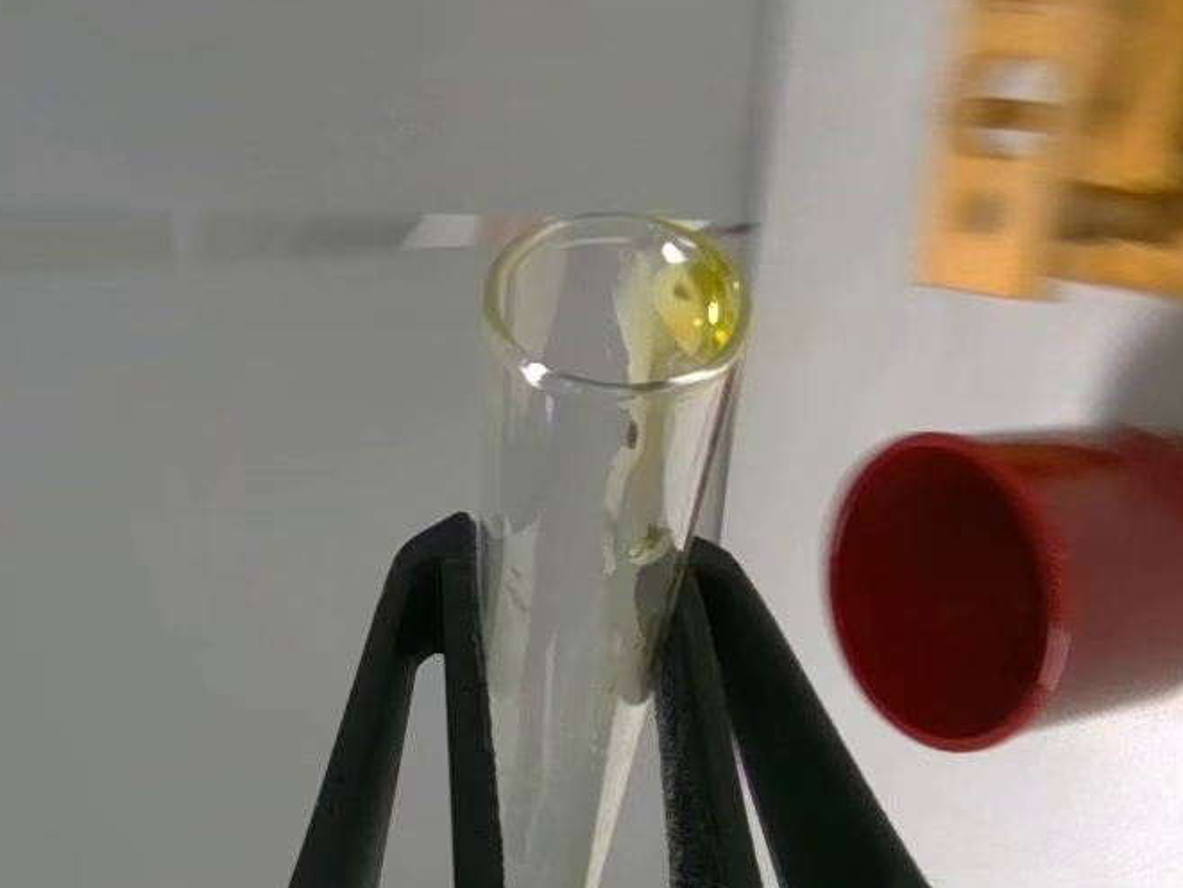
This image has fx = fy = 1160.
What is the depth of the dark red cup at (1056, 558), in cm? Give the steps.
Real size: about 6.9 cm
Edges: (1053, 435), (1061, 718)
Size in pixels = sqrt((1061 - 1053)^2 + (718 - 435)^2) = 283 px
Depth = focal length * real size / size in pixels = 1160 * 6.9 / 283 = 28.3 cm
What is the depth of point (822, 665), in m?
0.476
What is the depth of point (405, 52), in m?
0.406
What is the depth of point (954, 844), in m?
0.418
